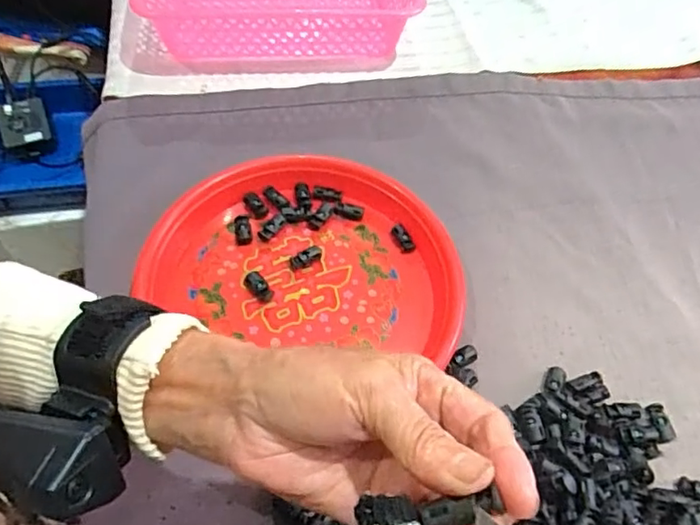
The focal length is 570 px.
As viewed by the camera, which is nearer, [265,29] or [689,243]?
[689,243]

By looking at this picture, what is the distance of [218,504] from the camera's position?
0.39m

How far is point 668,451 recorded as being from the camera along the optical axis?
431 millimetres

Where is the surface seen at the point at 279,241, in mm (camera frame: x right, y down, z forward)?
(-63, -19, 504)

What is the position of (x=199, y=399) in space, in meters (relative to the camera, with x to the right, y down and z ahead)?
(-0.064, 0.058, 0.243)

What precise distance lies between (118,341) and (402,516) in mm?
146

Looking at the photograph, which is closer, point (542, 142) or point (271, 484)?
point (271, 484)

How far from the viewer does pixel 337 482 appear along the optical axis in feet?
0.76

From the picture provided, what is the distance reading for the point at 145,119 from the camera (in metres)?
0.58

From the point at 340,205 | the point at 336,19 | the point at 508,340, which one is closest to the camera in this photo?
the point at 508,340

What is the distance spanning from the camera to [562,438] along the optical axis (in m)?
0.40

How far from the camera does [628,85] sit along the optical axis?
0.67 metres

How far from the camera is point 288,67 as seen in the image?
655mm

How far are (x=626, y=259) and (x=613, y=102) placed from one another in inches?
8.76

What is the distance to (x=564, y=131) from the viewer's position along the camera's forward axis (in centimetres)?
61.1

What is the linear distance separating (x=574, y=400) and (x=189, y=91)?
47.9 cm

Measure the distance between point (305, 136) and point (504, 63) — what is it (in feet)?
0.88

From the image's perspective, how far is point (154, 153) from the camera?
0.57 metres

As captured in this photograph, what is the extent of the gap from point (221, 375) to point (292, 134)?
1.286ft

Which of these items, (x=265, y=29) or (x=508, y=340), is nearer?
(x=508, y=340)

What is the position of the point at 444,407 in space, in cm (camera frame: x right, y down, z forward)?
(3.7, 5.7, 22.9)

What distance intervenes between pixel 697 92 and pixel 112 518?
0.72 meters

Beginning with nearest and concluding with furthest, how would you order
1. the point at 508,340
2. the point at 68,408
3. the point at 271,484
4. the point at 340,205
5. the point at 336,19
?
the point at 271,484 < the point at 68,408 < the point at 508,340 < the point at 340,205 < the point at 336,19
